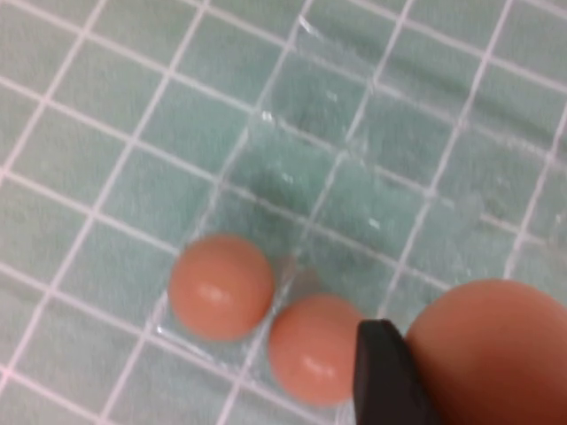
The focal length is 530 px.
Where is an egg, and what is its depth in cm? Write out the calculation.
Pixel: (221, 289)
Endpoints: (184, 324), (258, 250)
Span in the image = sqrt((258 - 184)^2 + (324 - 250)^2) = 105 px
Real span: about 4.2 cm
Depth = focal length * real span / span in the image = 530 * 4.2 / 105 = 21.2 cm
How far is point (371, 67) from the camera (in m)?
0.282
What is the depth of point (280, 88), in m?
0.277
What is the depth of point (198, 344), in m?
0.244
